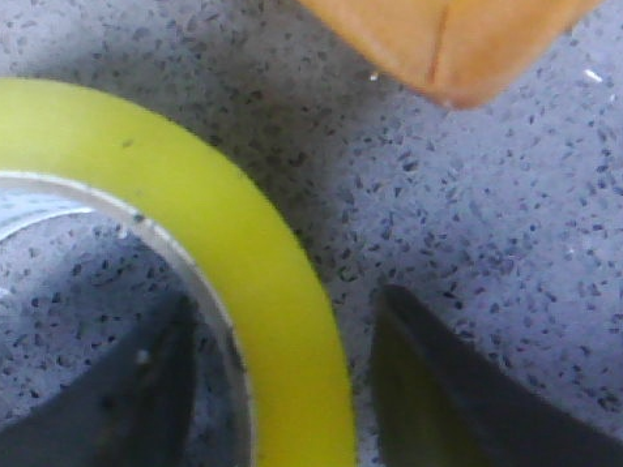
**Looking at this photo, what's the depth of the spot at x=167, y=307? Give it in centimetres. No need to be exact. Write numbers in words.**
ten centimetres

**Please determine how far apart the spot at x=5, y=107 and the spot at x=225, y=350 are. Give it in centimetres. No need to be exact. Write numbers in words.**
five centimetres

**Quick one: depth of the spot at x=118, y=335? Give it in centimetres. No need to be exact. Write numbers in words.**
fourteen centimetres

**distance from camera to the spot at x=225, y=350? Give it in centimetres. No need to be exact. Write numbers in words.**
ten centimetres

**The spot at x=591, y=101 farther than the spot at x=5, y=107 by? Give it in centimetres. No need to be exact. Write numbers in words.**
five centimetres

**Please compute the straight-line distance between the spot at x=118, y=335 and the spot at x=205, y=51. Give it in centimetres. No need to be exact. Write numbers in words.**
seven centimetres

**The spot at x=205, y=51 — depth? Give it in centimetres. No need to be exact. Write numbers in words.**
fourteen centimetres

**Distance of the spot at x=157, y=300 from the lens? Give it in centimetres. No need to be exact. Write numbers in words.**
fourteen centimetres

